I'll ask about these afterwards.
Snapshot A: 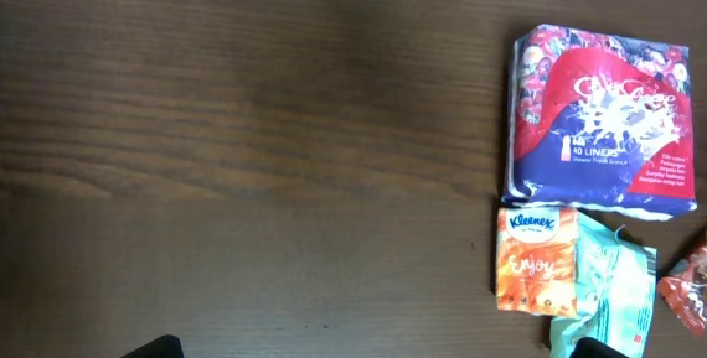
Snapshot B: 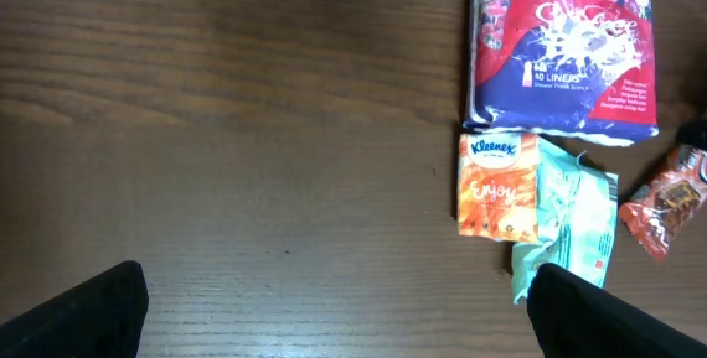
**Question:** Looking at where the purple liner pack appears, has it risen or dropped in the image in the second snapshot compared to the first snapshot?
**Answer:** risen

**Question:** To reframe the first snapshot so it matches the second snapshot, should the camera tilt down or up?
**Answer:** down

